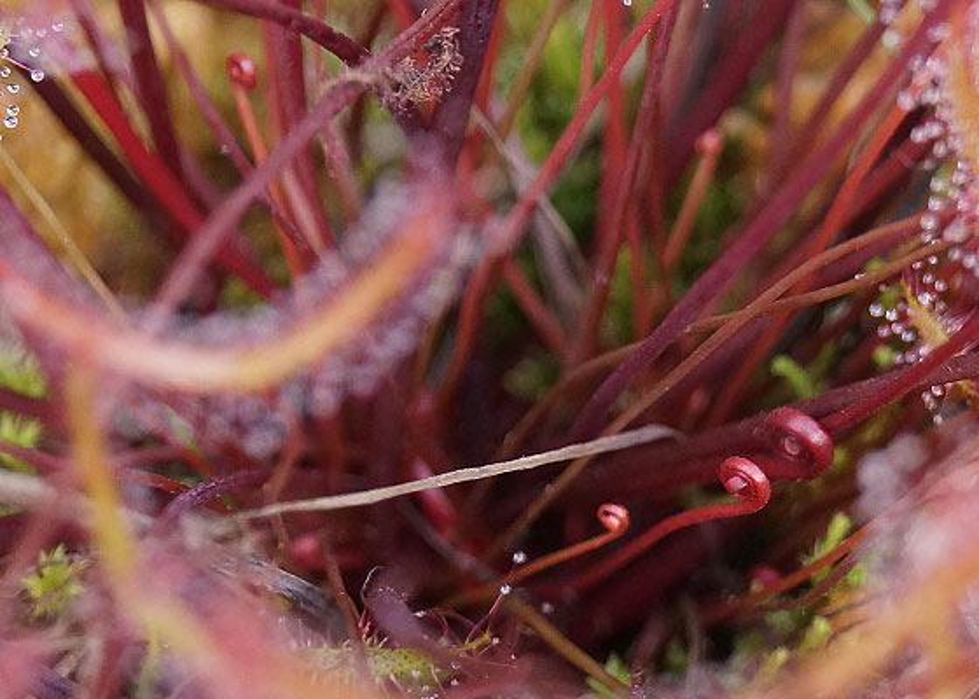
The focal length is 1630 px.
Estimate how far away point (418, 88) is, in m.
0.084
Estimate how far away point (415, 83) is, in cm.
8.4
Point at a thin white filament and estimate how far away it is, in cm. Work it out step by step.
Pixel: (469, 474)
Opposite edges: (238, 516), (675, 432)
Size in the image = √((675 - 238)² + (516 - 432)²) = 445 px
Real size ≈ 2.6 cm
Depth = focal length · real size / size in the image = 1630 · 2.6 / 445 = 9.5 cm
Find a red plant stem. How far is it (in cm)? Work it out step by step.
Pixel: (619, 212)
Opposite edges: (584, 359), (672, 13)
Size in the image = √((672 - 584)² + (359 - 13)²) = 357 px
Real size ≈ 2.2 cm
Depth = focal length · real size / size in the image = 1630 · 2.2 / 357 = 10.0 cm
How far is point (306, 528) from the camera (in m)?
0.104
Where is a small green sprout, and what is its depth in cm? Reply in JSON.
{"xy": [53, 582], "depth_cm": 9.8}
